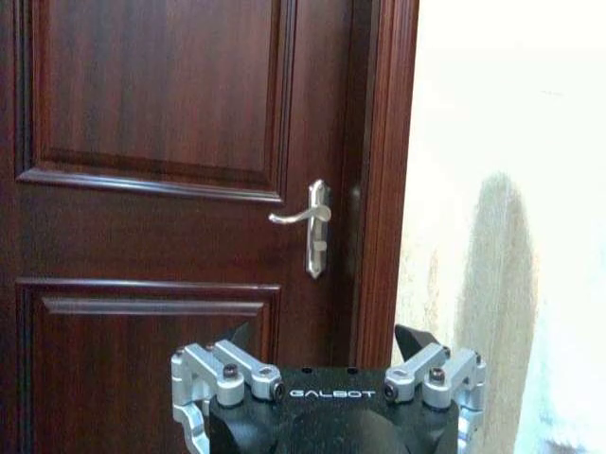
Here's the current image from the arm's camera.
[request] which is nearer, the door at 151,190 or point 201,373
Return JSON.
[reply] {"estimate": "point 201,373"}
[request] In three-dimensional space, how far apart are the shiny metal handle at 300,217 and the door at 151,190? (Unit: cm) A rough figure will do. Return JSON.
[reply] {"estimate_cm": 27}
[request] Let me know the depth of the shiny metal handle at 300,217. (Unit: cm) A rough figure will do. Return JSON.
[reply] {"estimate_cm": 57}
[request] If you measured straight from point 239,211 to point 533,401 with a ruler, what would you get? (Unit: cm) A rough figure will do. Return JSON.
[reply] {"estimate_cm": 68}
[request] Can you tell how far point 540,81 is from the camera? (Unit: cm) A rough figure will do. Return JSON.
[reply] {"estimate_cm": 61}
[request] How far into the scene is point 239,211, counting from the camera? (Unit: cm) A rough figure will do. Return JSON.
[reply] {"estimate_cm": 58}
